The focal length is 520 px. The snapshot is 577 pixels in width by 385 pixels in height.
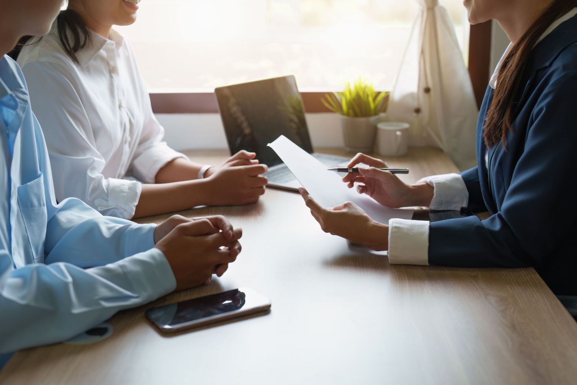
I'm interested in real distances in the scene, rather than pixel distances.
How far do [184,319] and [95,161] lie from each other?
0.60 metres

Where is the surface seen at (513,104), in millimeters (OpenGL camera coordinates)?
(435, 171, -1003)

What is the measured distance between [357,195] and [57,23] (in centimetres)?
84

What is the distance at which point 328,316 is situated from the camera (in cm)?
76

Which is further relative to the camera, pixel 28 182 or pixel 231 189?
pixel 231 189

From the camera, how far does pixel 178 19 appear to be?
2.10 meters

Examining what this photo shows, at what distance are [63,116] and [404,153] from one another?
1.10 meters

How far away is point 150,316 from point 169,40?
1.61 m

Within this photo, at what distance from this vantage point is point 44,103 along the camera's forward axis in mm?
1147

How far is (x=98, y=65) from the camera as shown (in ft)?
4.46

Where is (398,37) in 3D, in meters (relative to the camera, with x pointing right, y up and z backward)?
(0.44, 0.62, -2.07)

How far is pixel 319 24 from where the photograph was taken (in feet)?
6.77

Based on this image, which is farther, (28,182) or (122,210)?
(122,210)

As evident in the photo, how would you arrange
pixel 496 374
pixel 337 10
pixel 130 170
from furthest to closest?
pixel 337 10 → pixel 130 170 → pixel 496 374

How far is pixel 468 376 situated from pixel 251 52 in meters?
1.73

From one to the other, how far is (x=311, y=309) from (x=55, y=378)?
1.17 ft

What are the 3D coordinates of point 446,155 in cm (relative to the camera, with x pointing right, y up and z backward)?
(55, 13, -179)

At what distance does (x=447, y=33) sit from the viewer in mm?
1802

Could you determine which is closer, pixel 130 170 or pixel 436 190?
pixel 436 190

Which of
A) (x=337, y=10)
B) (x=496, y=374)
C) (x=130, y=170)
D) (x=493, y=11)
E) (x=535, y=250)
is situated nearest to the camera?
(x=496, y=374)

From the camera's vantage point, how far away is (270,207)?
1.28 metres

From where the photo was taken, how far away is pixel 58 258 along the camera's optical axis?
35.9 inches

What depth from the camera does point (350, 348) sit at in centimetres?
68
